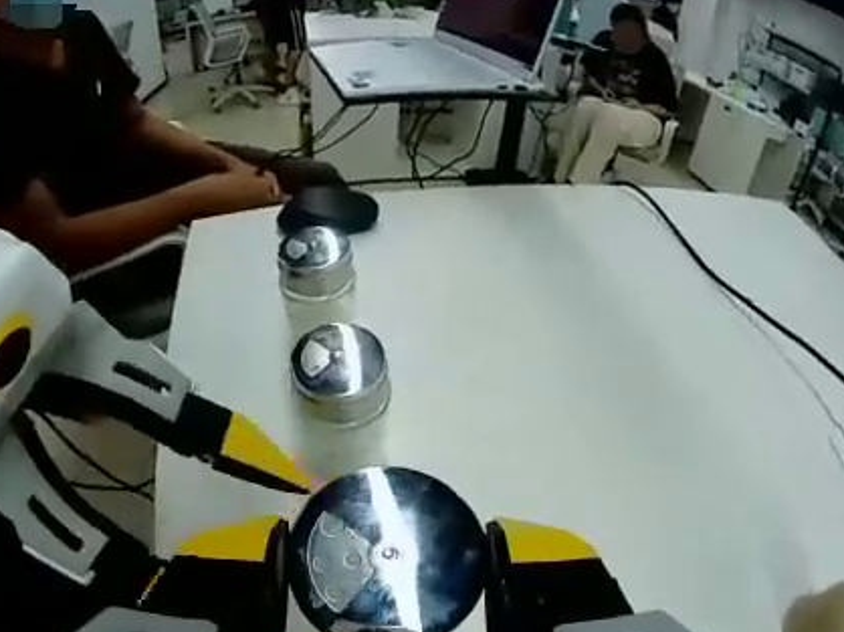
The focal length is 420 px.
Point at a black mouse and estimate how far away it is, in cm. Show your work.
Location: (336, 206)
Opposite edges: (284, 208), (378, 211)
Size in the image = sqrt((378 - 284)^2 + (211 - 208)^2) = 94 px
Real size ≈ 9.5 cm
Depth = focal length * real size / size in the image = 420 * 9.5 / 94 = 42.4 cm
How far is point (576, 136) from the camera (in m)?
1.62
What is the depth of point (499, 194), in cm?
48.1
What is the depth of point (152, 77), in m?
3.55
